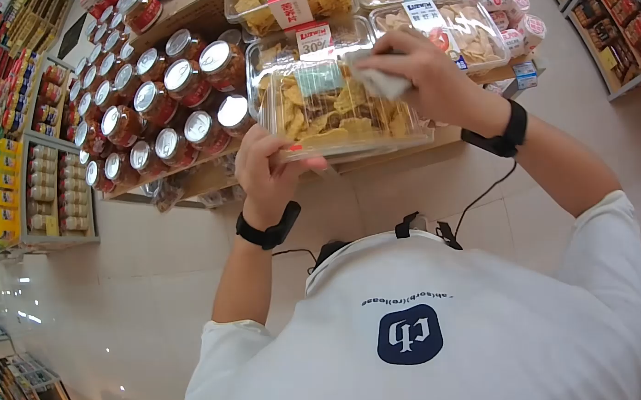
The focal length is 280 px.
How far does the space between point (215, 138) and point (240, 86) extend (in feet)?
0.472

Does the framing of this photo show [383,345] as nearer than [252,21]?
Yes

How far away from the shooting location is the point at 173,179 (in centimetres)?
114.9

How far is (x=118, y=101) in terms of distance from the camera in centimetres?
67.9

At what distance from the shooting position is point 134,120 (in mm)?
667

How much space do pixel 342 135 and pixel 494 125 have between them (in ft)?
0.593

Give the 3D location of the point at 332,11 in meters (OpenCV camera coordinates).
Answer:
(0.024, -0.459, 0.578)

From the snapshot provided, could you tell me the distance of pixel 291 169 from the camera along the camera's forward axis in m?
0.329

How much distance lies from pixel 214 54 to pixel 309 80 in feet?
1.284

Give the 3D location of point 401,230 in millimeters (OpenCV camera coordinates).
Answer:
(147, 58, 502)

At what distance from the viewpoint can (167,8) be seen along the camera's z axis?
0.562 metres

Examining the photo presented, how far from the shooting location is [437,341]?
202 mm

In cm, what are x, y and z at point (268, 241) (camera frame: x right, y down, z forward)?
(-7.1, 5.7, 37.6)

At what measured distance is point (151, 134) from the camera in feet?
2.396

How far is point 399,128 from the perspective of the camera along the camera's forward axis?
0.373m

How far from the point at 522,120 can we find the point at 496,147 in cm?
4.7

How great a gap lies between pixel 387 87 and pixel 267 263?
0.922ft

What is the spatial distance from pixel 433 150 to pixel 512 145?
43.45 inches

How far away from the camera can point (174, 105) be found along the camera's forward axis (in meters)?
0.652
